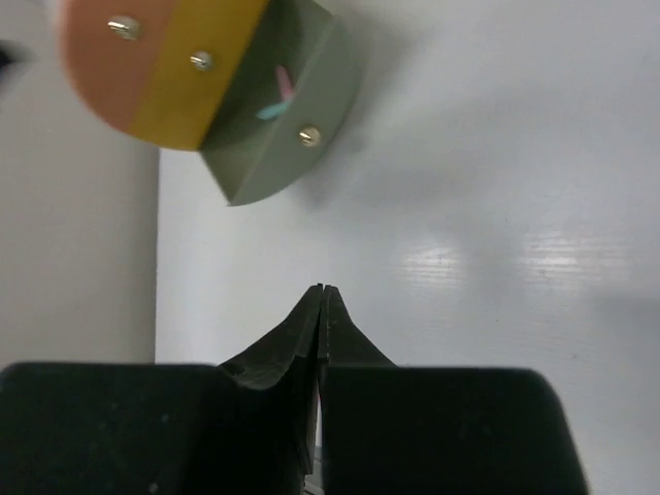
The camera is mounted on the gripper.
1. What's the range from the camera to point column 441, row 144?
14.0 in
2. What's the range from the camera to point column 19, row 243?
26.1 in
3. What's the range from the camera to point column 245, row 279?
21.6 in
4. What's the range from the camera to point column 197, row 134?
18.3 in
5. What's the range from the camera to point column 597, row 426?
10.6 in
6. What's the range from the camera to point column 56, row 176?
27.8 in
